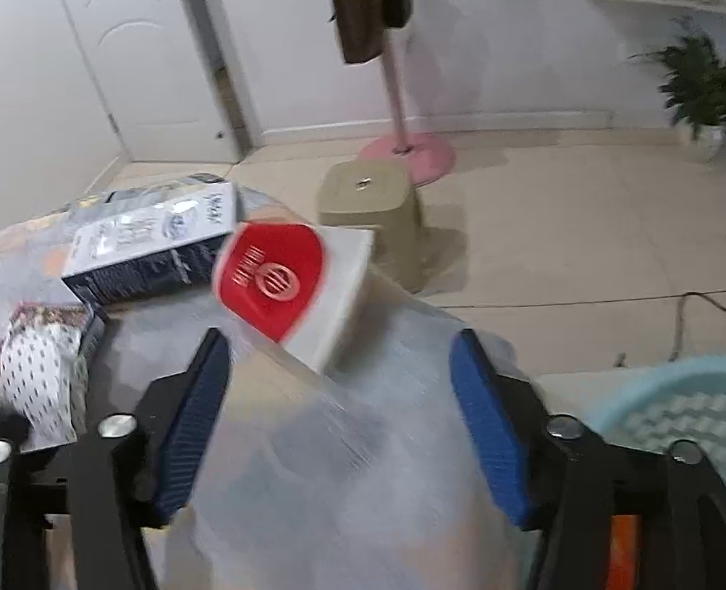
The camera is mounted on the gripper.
[INFO] nearer item, point (709, 309) vs point (372, 95): point (709, 309)
[INFO] the plant z distance from camera: 105.7 cm
[INFO] green stool pixel: (369, 203)
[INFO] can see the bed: no
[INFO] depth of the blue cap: not in view
